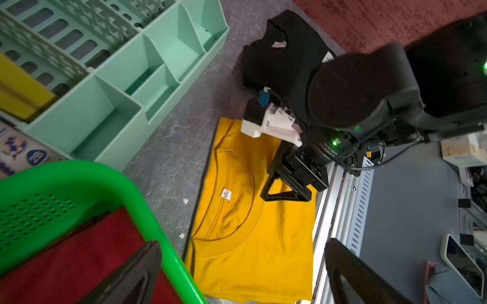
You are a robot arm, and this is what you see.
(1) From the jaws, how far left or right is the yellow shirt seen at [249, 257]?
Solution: 0.5 in to the right
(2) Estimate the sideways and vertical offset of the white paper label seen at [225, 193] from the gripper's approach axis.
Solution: 1.1 in to the left; 4.2 in down
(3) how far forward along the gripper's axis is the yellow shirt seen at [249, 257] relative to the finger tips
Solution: about 4.5 in
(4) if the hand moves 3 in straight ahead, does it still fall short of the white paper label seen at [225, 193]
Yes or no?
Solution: yes
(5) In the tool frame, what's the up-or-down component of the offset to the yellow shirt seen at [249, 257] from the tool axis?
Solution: 7.3 in down
